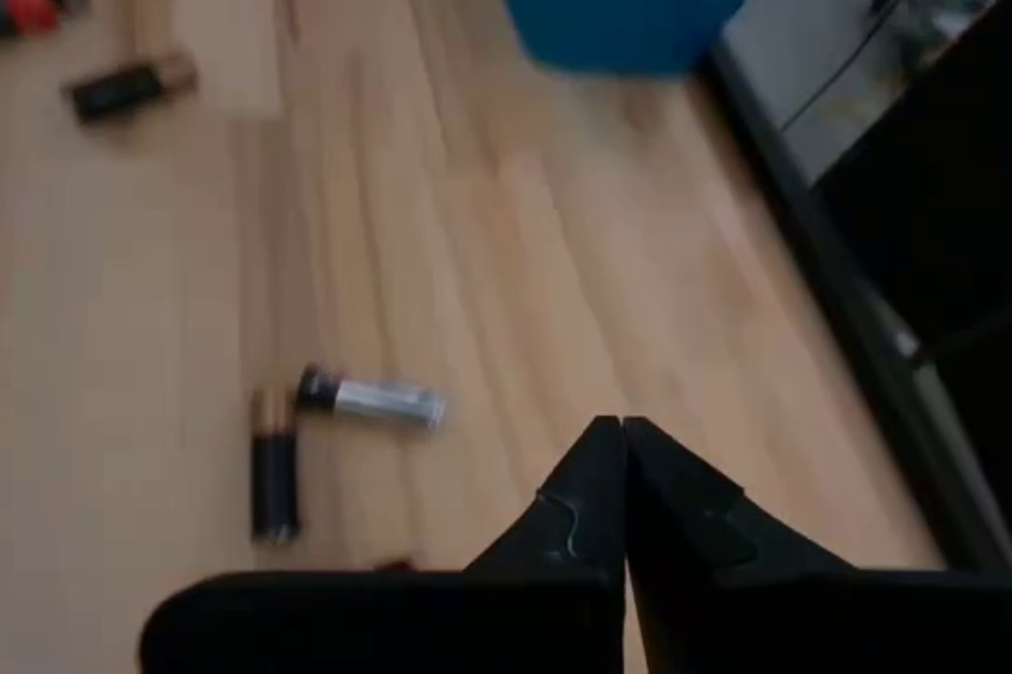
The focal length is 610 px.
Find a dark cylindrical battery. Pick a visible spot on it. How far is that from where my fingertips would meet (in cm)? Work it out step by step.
Where the fingertips would meet: at (618, 443), depth: about 10.9 cm
Dark cylindrical battery: at (276, 446), depth: about 19.0 cm
Ahead = object depth - fingertip depth = 19.0 - 10.9 = 8.1 cm
Right of the fingertips: about -10.0 cm
Down from the fingertips: about 1.5 cm
Distance = sqrt(ahead^2 + right^2 + down^2) = sqrt(8.1^2 + (-10.0)^2 + 1.5^2) = 13.0 cm
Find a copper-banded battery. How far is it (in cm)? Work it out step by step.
Location: (143, 83)
Edges: (74, 108), (194, 65)
Apparent size = sqrt((194 - 74)^2 + (108 - 65)^2) = 127 px
Physical size: about 4.7 cm
Depth = focal length * physical size / apparent size = 610 * 4.7 / 127 = 22.6 cm
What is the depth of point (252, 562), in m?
0.182
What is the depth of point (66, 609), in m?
0.163
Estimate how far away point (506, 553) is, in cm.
6.1
